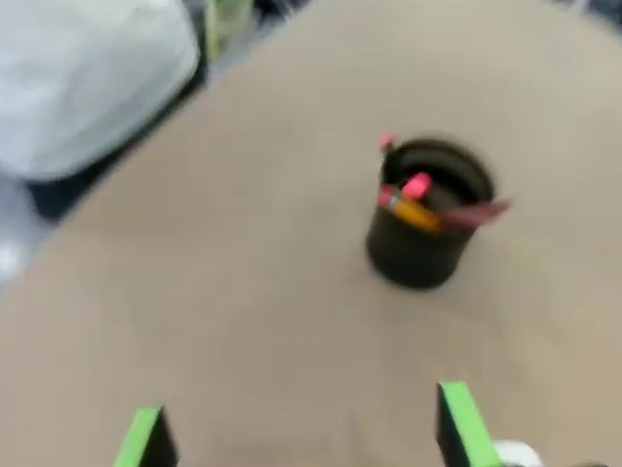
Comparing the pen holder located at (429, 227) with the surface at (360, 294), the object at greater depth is the surface at (360, 294).
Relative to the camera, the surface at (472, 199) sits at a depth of 35.6 cm.
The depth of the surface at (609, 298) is 39.3 cm.
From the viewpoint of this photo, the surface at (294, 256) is 41.2 cm away.
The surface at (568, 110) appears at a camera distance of 51.8 cm.
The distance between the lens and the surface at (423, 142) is 35.7 cm.
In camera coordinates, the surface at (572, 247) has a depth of 42.0 cm.
